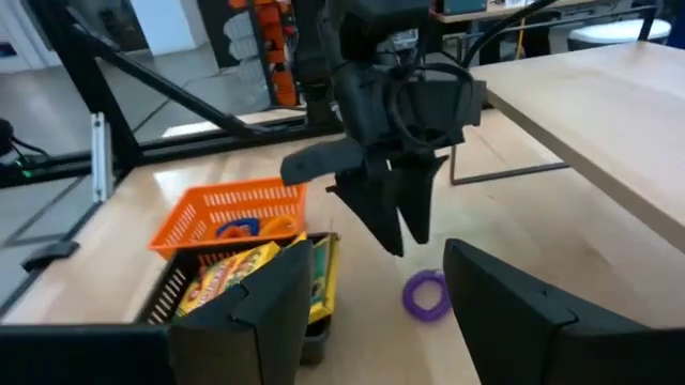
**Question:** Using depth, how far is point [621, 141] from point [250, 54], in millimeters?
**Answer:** 2668 mm

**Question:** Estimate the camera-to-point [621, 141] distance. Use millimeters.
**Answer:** 208 mm

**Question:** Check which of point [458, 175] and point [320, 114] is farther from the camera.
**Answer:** point [320, 114]

